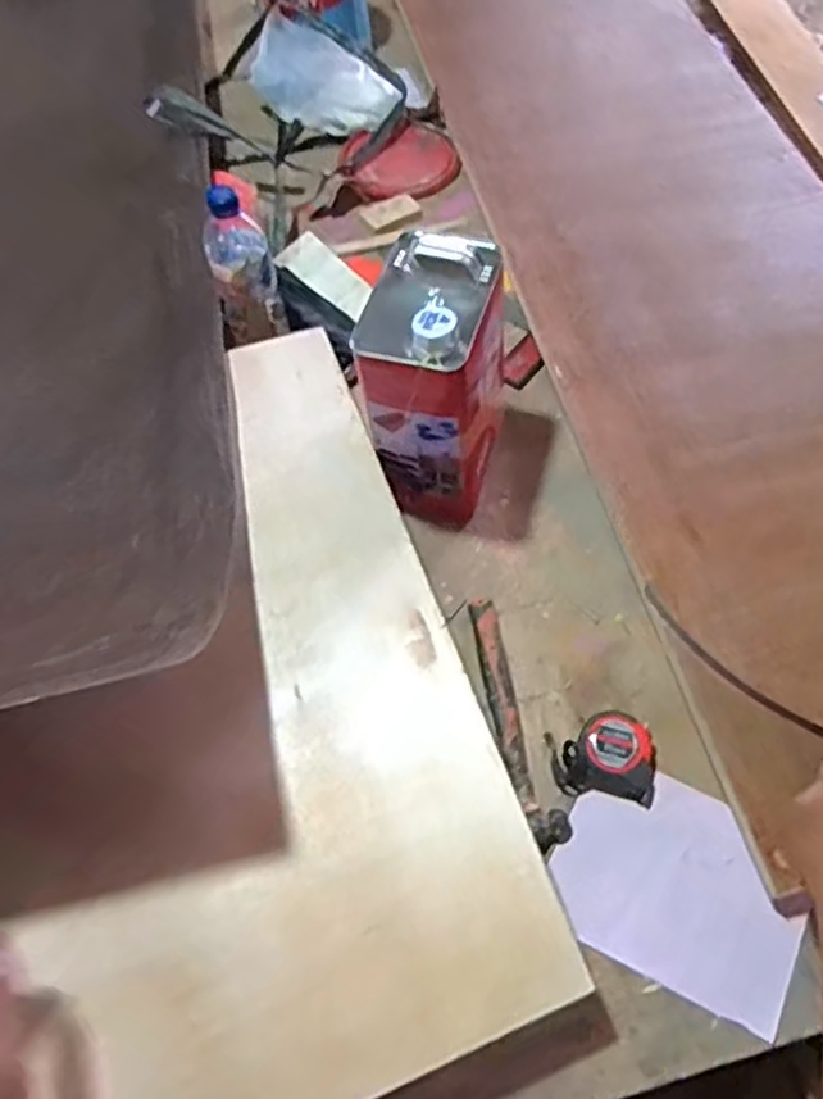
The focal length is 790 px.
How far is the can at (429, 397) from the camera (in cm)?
78.6
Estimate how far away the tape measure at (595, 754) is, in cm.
71.6
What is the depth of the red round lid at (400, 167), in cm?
117.0
